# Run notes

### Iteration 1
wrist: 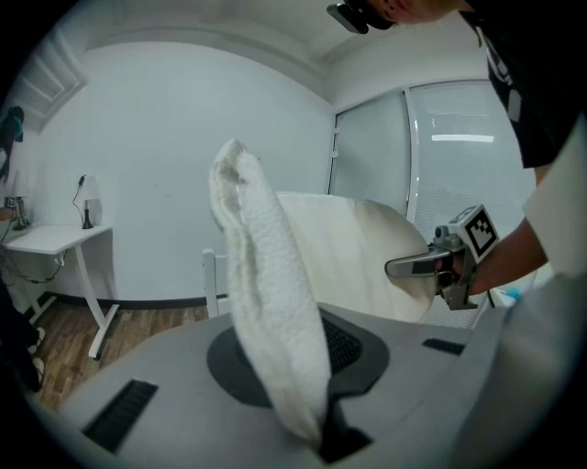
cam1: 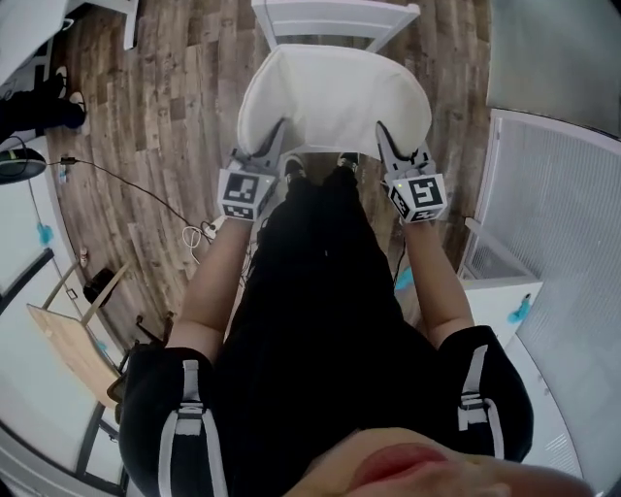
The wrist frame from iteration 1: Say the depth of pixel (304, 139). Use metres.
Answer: 1.40

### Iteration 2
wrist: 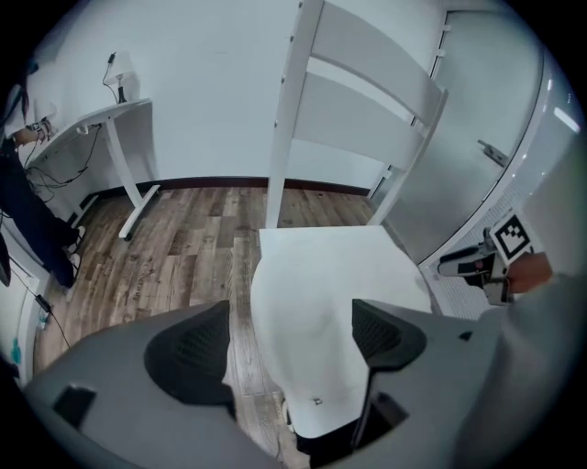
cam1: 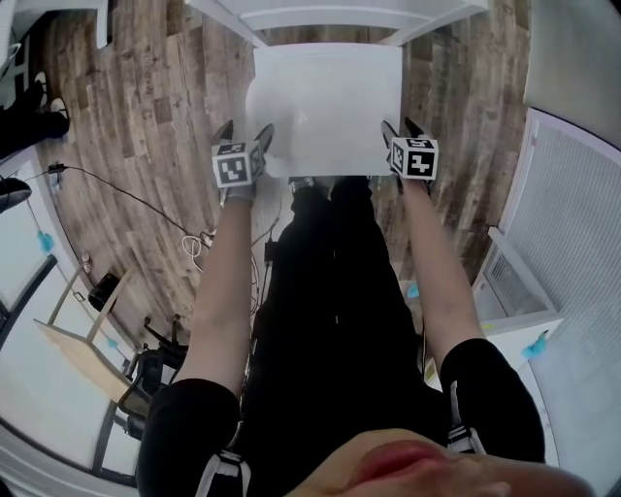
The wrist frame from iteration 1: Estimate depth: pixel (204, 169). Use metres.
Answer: 0.97
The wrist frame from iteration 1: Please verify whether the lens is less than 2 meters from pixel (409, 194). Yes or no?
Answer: Yes.
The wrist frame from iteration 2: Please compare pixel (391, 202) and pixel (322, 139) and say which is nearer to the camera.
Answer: pixel (322, 139)
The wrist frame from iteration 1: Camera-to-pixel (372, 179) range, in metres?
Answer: 1.22
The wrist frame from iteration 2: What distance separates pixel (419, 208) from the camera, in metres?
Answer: 1.00
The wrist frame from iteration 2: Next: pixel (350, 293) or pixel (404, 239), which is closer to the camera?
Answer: pixel (350, 293)
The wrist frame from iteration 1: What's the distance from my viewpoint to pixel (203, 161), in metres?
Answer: 0.95
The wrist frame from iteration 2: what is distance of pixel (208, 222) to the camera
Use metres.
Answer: 0.88
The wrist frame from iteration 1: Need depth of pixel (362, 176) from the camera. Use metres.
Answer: 1.31
